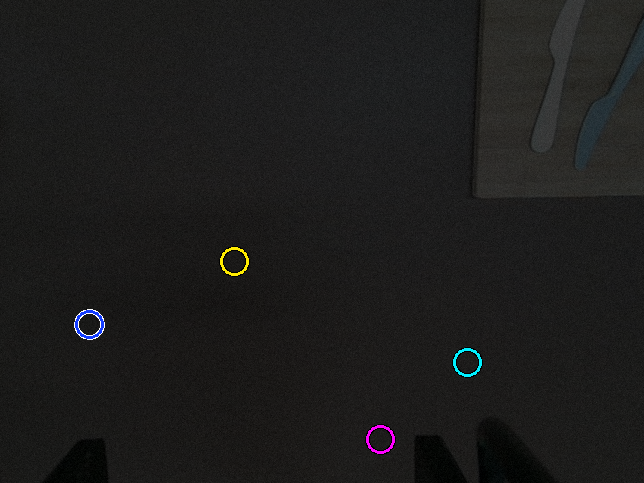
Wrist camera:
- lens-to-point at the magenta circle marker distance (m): 0.660
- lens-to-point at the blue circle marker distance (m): 0.622
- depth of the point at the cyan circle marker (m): 0.641
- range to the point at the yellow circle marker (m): 0.611
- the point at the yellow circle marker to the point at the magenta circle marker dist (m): 0.293
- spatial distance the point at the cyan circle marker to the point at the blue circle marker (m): 0.464
